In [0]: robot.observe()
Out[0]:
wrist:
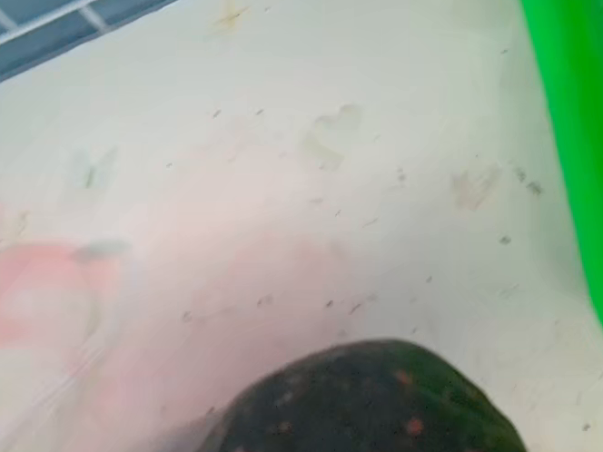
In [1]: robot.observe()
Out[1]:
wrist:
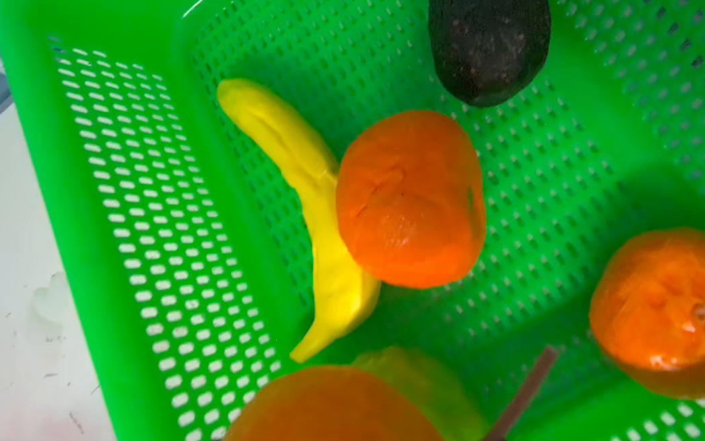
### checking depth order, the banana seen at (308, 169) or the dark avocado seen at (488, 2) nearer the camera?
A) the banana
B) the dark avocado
B)

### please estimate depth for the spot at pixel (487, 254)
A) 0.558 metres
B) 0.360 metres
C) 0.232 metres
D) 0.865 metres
C)

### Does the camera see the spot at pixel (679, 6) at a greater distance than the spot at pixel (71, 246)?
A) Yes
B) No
B)

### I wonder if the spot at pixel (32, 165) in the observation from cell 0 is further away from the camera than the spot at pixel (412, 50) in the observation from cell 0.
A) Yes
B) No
A)

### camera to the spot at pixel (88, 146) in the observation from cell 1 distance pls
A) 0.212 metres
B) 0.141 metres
A)

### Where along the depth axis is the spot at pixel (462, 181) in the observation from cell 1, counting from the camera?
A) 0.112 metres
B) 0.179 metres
B)

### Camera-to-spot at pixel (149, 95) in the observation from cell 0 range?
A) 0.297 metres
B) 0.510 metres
B)

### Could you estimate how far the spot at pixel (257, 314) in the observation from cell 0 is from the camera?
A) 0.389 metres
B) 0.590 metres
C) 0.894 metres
A)

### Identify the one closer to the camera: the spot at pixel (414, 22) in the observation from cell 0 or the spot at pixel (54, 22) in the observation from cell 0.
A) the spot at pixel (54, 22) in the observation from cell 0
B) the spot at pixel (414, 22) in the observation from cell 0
B)

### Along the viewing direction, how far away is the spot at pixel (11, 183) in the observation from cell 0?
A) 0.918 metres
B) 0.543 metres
B)

